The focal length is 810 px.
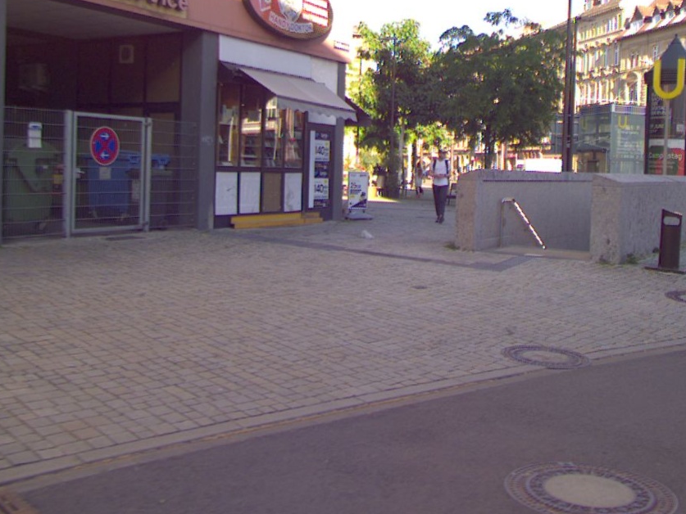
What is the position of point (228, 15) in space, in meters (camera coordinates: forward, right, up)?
(14.95, -2.15, 4.34)

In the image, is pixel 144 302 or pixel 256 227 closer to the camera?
pixel 144 302

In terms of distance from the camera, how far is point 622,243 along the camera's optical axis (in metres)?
12.7

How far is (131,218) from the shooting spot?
14.4 metres

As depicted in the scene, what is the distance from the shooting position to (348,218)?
59.7ft

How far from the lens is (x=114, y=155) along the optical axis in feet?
48.0

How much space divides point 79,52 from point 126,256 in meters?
7.56

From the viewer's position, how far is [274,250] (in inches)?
479

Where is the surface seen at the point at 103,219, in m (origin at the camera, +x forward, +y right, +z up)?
(14.54, -4.24, 0.66)

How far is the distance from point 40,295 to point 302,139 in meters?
10.1

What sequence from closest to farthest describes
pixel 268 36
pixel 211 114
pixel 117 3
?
pixel 117 3
pixel 211 114
pixel 268 36

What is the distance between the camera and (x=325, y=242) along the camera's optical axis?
13355mm

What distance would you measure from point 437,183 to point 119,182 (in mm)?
8317

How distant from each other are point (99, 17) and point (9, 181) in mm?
4007

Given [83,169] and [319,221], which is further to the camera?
[319,221]

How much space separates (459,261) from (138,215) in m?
5.62

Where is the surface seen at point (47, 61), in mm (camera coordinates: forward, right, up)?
(17349, -6338, 4054)

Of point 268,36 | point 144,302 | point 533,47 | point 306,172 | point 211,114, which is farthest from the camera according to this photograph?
point 533,47

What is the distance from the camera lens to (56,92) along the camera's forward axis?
16.9 metres

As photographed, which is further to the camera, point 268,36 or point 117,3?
point 268,36

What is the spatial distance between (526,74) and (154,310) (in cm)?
2318

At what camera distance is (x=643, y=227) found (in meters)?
13.9

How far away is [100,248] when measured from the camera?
36.7 ft
